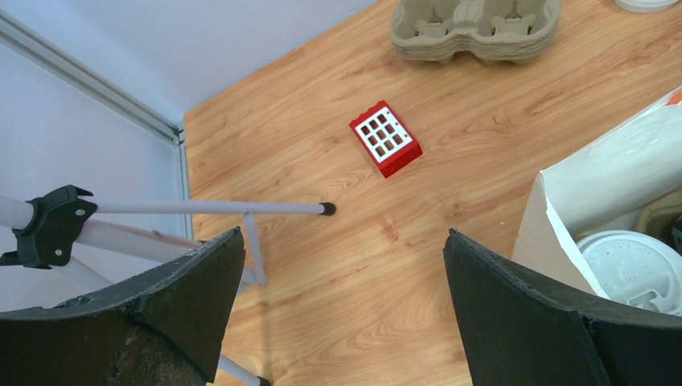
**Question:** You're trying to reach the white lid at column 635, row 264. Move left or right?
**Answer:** right

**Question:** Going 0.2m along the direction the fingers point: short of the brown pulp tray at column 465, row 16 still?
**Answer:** yes

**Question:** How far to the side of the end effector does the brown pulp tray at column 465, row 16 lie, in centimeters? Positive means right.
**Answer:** 15.6

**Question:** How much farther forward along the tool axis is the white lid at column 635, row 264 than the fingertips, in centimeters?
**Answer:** 4.3

